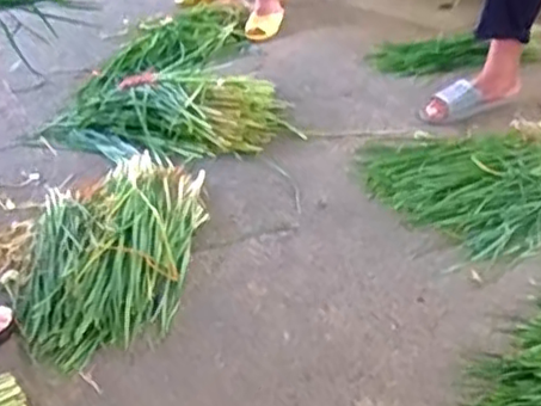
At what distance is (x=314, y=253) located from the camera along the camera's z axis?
1.386m

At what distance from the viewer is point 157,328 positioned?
1245 millimetres

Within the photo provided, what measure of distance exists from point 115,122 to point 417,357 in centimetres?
100.0

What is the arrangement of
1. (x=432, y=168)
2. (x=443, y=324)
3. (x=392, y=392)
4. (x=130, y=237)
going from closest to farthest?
1. (x=392, y=392)
2. (x=443, y=324)
3. (x=130, y=237)
4. (x=432, y=168)

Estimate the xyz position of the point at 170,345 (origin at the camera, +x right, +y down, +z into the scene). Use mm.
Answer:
(-163, 232, 1215)

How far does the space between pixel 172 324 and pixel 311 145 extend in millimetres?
644

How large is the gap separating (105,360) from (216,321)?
0.622 ft

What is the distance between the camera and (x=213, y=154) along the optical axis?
1.731m

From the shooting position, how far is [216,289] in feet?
4.319

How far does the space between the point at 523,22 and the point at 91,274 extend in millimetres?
1099

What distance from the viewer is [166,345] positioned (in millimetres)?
1215

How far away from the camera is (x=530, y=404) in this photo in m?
1.022

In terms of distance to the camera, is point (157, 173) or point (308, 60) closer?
point (157, 173)

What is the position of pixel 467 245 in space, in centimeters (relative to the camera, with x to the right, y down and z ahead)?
(35.7, 7.7, 135.2)

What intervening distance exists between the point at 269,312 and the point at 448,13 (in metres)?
1.654

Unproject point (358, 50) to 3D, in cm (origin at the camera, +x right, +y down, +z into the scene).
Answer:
(27.0, -46.6, 228.6)

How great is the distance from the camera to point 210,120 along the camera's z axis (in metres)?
1.728

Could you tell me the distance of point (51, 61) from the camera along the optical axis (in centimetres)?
224.7

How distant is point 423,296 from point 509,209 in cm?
27.9

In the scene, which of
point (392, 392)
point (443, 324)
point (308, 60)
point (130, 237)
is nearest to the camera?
point (392, 392)

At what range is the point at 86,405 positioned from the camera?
44.22 inches

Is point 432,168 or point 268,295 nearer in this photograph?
point 268,295
